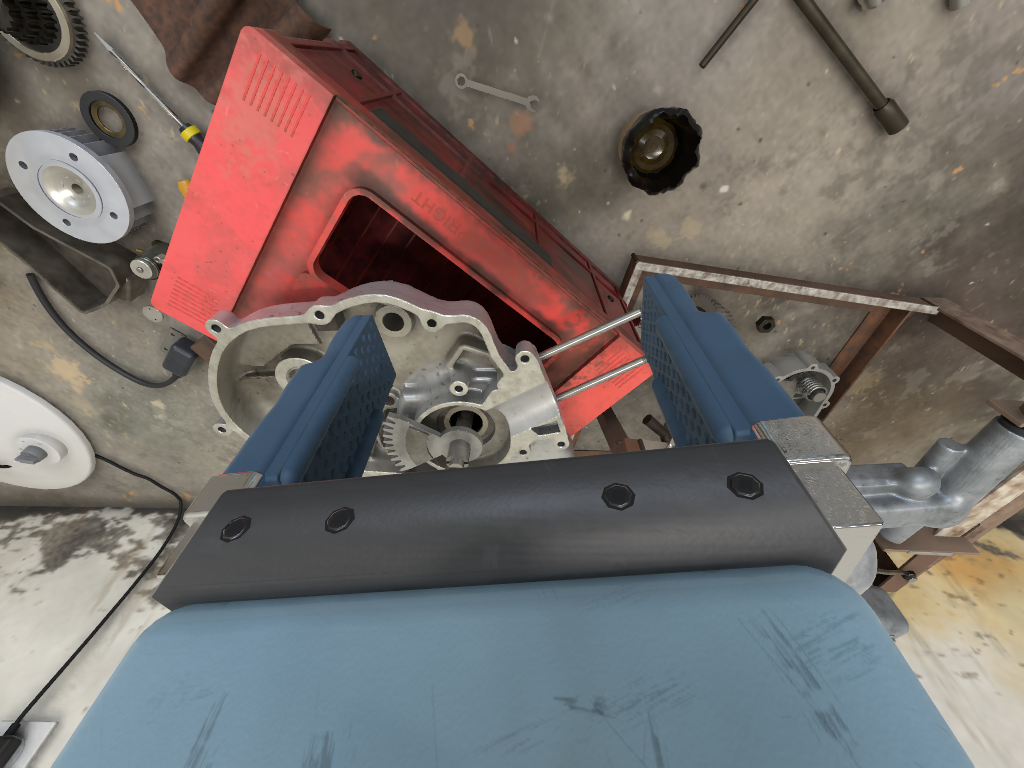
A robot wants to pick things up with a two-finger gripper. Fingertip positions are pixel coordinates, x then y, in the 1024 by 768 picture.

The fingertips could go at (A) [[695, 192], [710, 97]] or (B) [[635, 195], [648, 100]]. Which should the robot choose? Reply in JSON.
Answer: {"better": "B", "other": "slips"}

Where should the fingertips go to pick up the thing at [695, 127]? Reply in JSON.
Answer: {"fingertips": [[622, 181], [671, 99]]}

